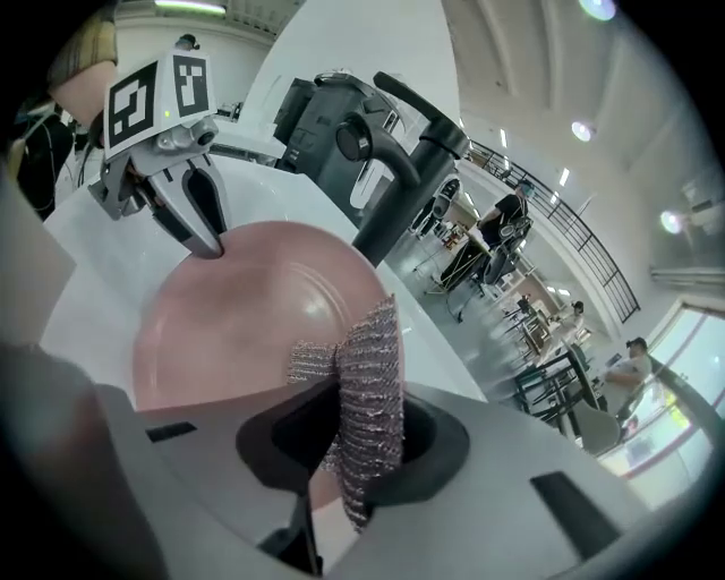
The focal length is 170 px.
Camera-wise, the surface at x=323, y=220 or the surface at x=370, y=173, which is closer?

the surface at x=323, y=220

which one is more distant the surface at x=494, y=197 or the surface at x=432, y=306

the surface at x=494, y=197

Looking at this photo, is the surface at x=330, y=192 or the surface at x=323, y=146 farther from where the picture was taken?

the surface at x=330, y=192

